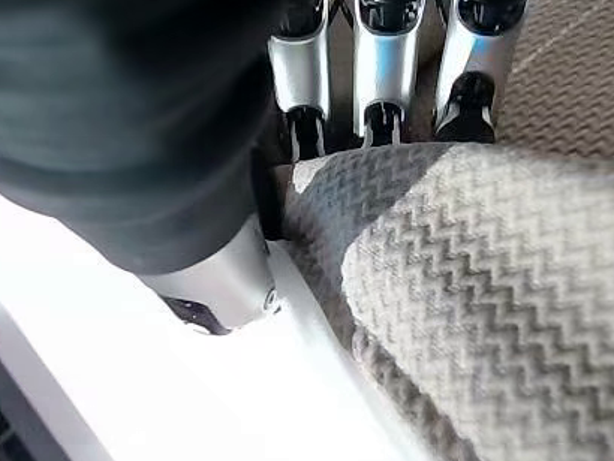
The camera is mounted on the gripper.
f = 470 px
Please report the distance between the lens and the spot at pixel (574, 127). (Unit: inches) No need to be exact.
4 in.
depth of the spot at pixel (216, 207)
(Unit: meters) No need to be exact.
I'd estimate 0.08 m.
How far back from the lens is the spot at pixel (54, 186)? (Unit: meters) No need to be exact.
I'd estimate 0.07 m.
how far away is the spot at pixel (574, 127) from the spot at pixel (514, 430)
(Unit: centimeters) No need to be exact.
Close to 8 cm.
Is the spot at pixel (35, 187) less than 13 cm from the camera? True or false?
True.
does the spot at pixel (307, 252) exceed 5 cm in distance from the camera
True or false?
True.
